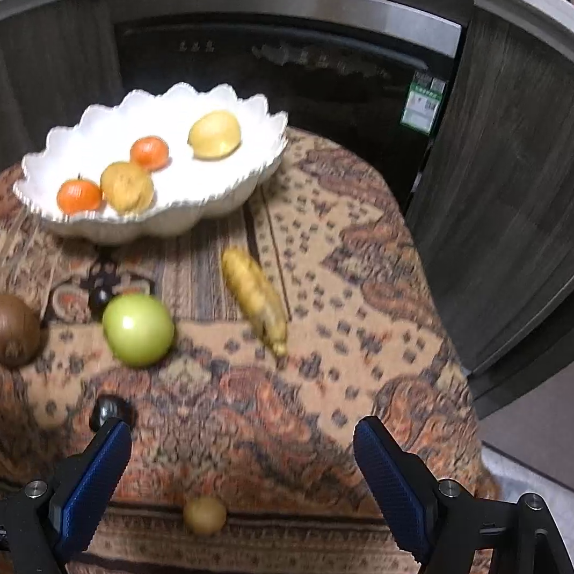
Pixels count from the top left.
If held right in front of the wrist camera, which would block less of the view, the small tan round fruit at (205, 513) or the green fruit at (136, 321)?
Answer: the small tan round fruit
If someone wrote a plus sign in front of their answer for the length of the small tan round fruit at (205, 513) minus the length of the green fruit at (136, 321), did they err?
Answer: yes
